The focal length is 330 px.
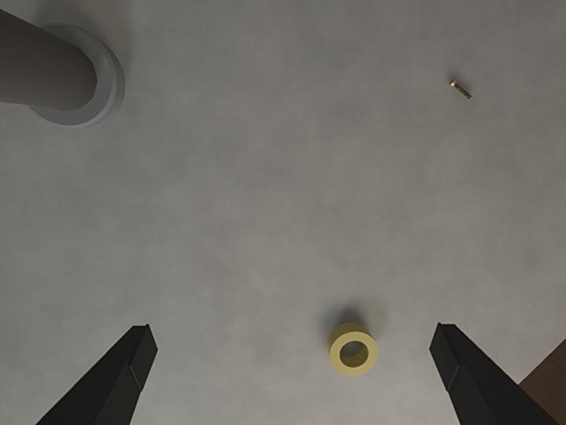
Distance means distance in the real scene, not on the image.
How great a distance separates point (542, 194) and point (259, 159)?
305mm

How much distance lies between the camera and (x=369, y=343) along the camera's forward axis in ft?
1.15

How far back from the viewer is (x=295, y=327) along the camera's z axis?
0.36m

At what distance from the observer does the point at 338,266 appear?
1.158ft

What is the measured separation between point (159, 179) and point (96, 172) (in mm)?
62

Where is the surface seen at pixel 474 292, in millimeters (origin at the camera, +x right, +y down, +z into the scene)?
(215, 90, 366)

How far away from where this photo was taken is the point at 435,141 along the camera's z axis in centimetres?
33.4

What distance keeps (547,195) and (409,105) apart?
7.16 inches

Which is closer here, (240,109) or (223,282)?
(240,109)

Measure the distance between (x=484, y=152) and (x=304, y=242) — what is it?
20.9cm

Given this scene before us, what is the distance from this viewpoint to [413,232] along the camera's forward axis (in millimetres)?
350

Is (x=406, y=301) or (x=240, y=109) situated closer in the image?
(x=240, y=109)

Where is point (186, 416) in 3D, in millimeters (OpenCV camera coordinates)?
(-111, 236, 377)

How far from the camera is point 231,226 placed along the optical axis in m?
0.34

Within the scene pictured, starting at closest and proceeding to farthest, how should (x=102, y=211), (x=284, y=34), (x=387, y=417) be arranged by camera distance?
(x=284, y=34) → (x=102, y=211) → (x=387, y=417)

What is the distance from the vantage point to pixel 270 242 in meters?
0.34

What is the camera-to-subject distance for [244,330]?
361 millimetres

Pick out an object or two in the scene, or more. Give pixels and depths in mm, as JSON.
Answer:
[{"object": "bolt", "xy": [459, 88], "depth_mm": 320}]
